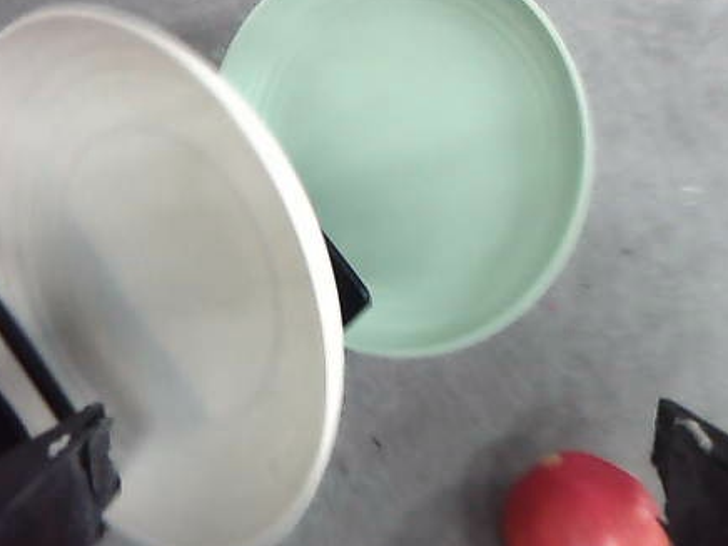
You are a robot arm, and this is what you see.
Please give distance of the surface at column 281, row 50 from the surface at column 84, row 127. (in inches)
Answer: ~5.4 in
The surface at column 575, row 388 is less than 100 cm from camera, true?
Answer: yes
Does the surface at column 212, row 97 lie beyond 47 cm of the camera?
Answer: no
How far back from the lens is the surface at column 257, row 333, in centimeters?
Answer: ~28.4 cm
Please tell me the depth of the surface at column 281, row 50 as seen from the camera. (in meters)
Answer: ~0.405 m
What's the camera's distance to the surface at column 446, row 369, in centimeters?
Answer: ~45.6 cm
